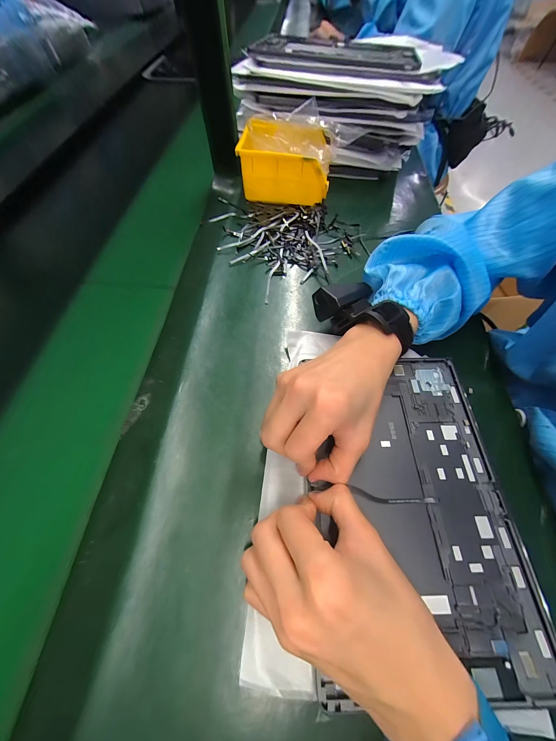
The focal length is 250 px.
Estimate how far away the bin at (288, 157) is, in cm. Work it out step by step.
Endpoints: (235, 153), (330, 153)
Actual span ≈ 15.0 cm
Span in the image = 330 - 235 = 95 px
Distance from the camera = focal length * actual span / span in the image = 250 * 15.0 / 95 = 39.5 cm
